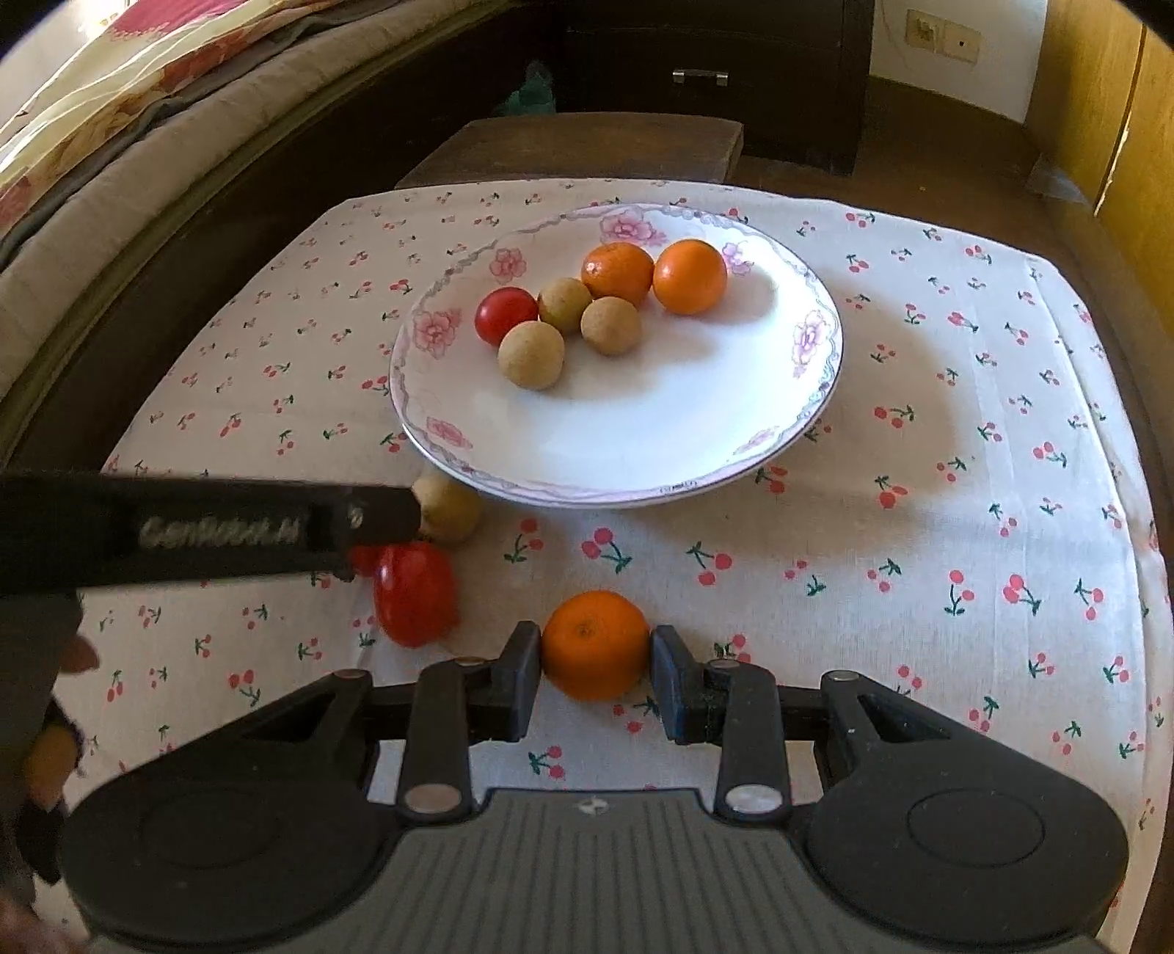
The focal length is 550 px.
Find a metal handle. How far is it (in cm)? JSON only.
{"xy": [719, 78], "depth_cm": 64.9}
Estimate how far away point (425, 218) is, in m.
0.34
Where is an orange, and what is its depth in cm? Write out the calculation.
Pixel: (596, 637)
Opposite edges: (595, 591), (595, 700)
Size in pixels = 700 − 591 = 109 px
Actual size ≈ 2.9 cm
Distance = focal length × actual size / size in pixels = 550 × 2.9 / 109 = 14.6 cm
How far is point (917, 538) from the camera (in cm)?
17.5
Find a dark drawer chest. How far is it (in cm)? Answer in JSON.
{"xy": [784, 67], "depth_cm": 59.7}
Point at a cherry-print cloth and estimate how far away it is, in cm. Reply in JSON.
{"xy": [955, 538], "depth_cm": 17.2}
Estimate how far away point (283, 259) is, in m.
0.34
